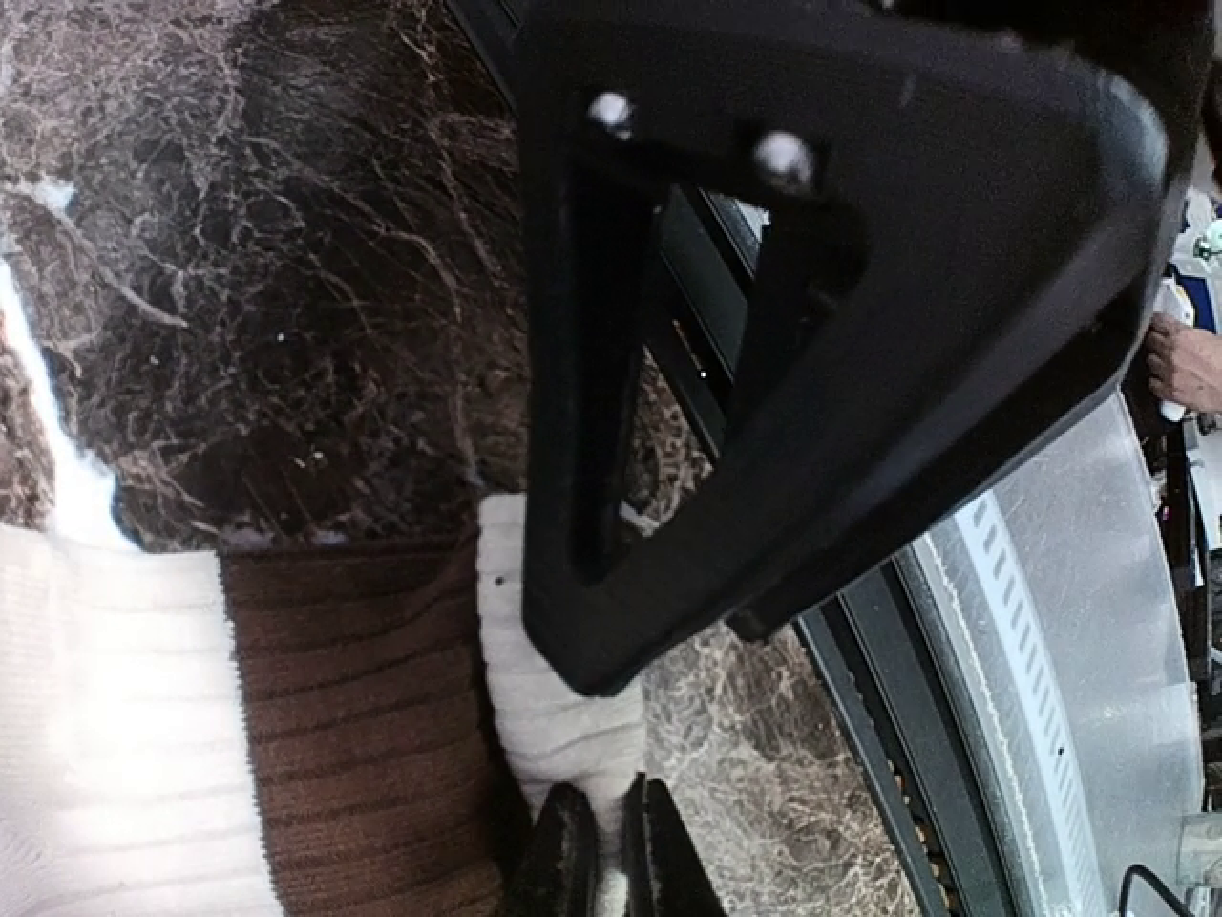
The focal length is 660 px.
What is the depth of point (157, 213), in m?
0.089
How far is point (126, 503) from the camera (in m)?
0.077
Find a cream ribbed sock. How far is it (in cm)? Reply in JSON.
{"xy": [562, 736], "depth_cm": 8.5}
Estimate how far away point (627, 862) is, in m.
0.075
